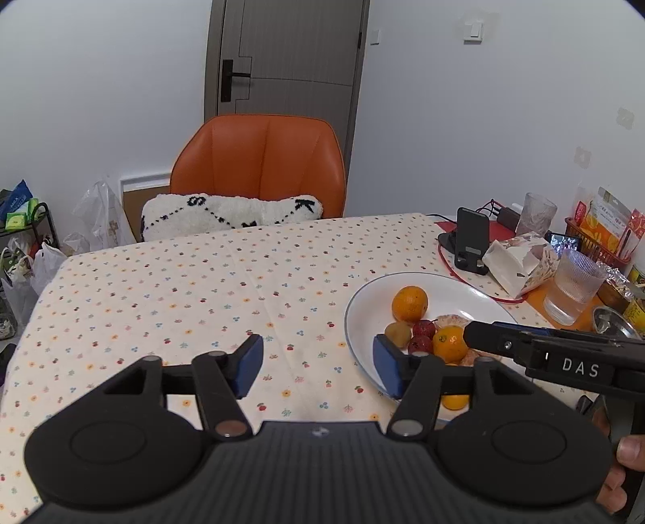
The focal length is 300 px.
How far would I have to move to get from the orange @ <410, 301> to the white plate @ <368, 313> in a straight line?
0.05 metres
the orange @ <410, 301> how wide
0.04 metres
